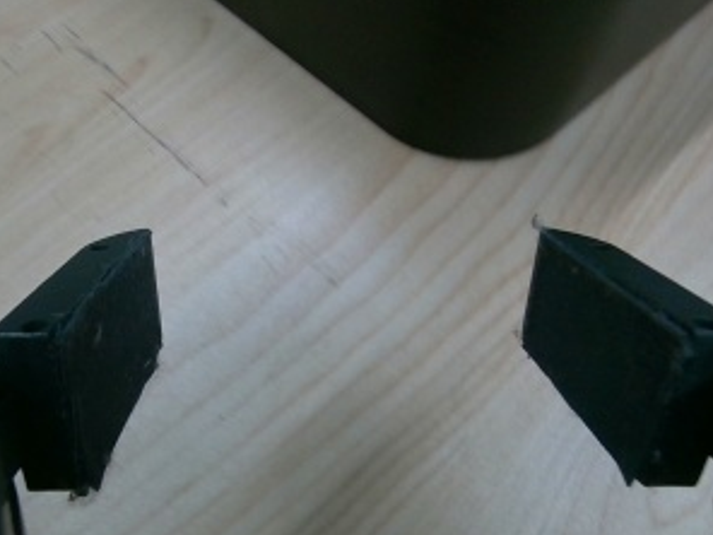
Tell me the distance between the camera and point column 167, row 22. Answer in inches. No need to be exact. Leave out the unit.
8
distance camera point column 608, row 232
Answer in inches. No need to be exact. Leave out the unit.
7
the depth at point column 184, row 355? Answer in inches. No need to be exact. Leave out the unit.
6
